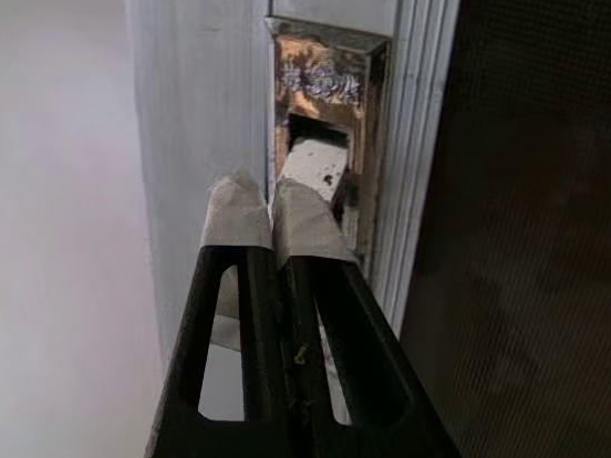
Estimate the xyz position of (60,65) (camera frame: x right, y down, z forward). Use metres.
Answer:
(-0.174, -0.116, 0.490)

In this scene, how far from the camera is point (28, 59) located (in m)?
0.506

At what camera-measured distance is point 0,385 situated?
2.832 feet

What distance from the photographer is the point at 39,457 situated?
916 millimetres

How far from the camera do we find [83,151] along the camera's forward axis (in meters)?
0.527

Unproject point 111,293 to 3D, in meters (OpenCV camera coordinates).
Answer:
(-0.170, 0.056, 0.609)

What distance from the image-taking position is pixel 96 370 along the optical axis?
697 millimetres

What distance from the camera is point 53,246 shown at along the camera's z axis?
620 mm

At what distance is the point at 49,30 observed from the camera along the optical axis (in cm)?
47.8

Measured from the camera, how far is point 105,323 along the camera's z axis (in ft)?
2.100

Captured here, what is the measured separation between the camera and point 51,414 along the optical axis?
0.816 metres
